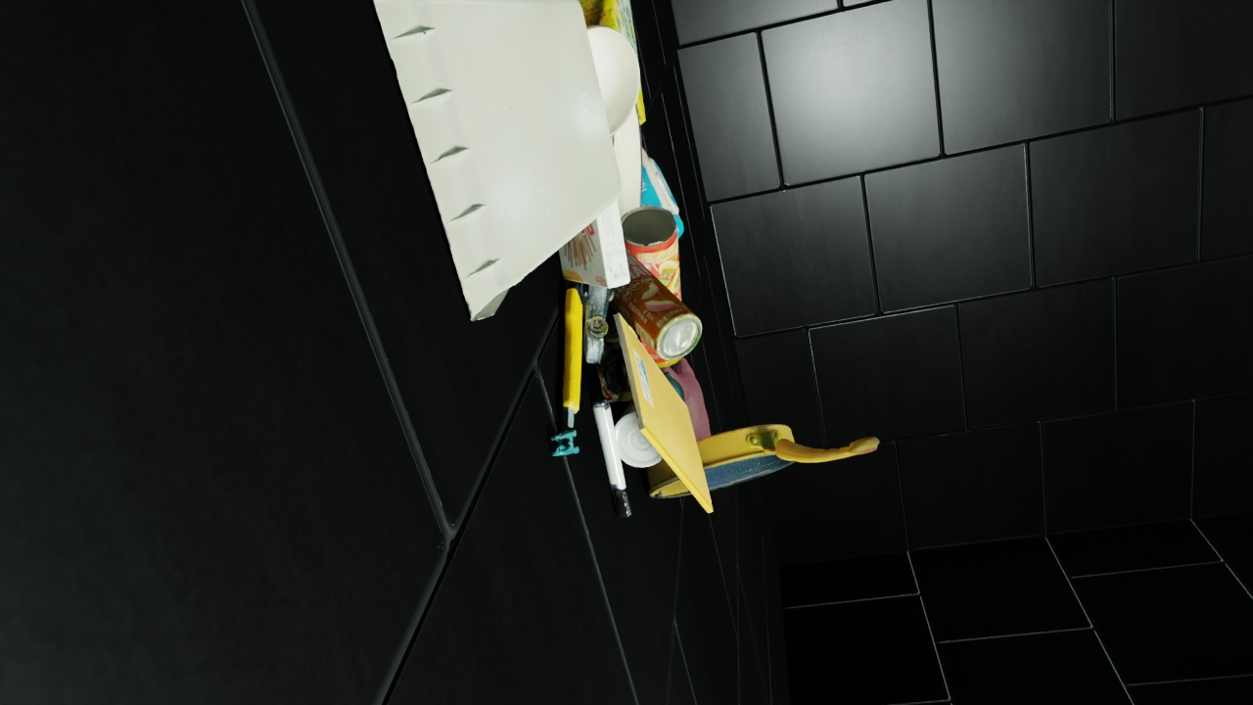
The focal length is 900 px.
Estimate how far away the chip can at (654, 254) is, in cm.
110.6
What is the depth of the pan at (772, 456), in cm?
106.2
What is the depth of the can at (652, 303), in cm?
97.2
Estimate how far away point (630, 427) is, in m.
1.04
